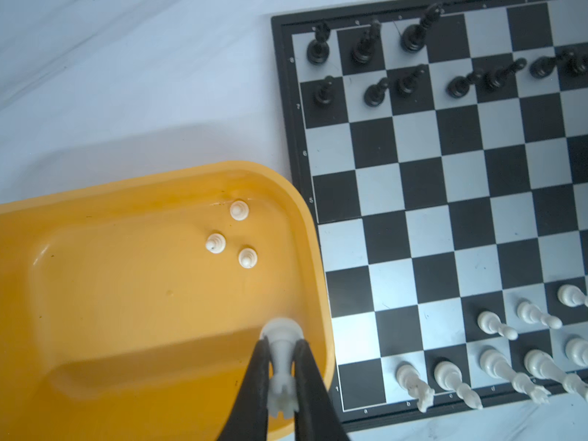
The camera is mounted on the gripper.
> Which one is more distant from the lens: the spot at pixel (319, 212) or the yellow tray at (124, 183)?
The spot at pixel (319, 212).
